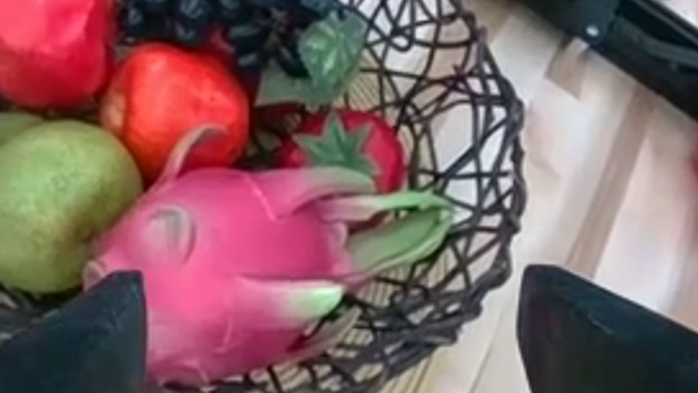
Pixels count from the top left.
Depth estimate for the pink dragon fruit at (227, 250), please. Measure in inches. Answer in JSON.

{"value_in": 12.5}

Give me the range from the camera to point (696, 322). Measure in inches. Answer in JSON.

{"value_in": 22.1}

